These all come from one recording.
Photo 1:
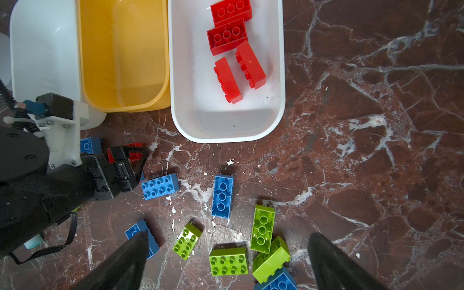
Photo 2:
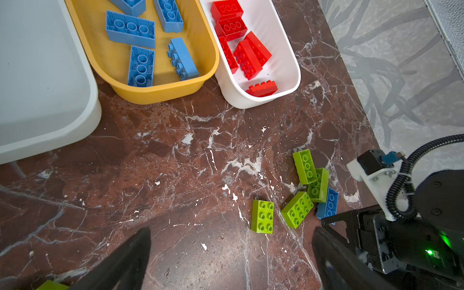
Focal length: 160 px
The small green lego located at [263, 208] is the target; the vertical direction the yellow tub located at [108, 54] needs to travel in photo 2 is down.
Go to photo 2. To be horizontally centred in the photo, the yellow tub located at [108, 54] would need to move right.
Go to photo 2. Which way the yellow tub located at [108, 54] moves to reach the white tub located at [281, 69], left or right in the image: right.
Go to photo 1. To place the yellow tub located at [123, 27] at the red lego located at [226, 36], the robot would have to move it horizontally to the right in the image.
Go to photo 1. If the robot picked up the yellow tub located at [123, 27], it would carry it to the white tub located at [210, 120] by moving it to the right in the frame.
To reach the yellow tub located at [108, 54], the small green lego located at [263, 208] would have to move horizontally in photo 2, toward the left.
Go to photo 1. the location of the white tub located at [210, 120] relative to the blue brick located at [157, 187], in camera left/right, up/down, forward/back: 3.9 in right, 4.6 in up and 0.2 in back
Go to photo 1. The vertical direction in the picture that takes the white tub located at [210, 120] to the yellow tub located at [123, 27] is up.
